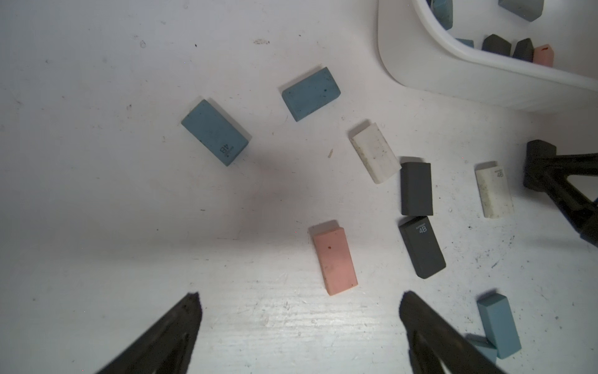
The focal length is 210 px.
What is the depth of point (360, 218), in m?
0.181
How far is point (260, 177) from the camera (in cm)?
16.9
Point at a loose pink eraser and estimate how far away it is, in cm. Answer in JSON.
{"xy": [334, 261], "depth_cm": 16.5}
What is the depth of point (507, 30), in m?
0.221
